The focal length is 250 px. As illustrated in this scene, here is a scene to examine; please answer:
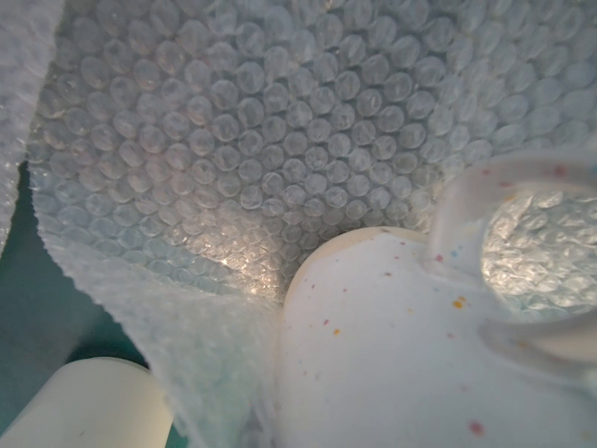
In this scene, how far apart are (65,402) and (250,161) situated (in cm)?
16.0

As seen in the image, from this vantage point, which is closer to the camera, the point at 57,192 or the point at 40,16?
the point at 40,16

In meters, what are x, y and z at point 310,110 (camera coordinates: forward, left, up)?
(0.096, -0.004, 0.040)

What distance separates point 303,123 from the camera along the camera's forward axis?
0.097m

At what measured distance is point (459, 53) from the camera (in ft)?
0.296

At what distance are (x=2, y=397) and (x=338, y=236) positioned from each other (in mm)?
270

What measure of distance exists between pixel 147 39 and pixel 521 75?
0.428 ft

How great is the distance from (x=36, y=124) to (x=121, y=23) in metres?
0.051

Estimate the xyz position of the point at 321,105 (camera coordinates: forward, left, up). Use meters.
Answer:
(0.096, -0.008, 0.042)

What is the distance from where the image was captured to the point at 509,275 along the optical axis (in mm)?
119

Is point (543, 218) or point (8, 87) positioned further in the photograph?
point (543, 218)

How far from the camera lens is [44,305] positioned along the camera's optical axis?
13.4 cm

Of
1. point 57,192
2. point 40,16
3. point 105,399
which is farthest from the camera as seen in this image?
point 105,399

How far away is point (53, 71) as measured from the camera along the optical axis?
0.284 ft

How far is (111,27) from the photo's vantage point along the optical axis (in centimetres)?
8.3

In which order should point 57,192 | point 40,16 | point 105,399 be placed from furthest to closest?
point 105,399, point 57,192, point 40,16

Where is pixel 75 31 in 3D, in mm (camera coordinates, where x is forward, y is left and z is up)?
(83, 77, 62)

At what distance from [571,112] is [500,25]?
0.040 meters

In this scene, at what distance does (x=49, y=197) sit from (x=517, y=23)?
188 millimetres

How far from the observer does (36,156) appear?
0.317 ft

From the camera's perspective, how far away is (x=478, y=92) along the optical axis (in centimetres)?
9.5

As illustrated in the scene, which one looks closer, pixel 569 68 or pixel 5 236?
pixel 569 68

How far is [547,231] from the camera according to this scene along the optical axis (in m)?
0.110
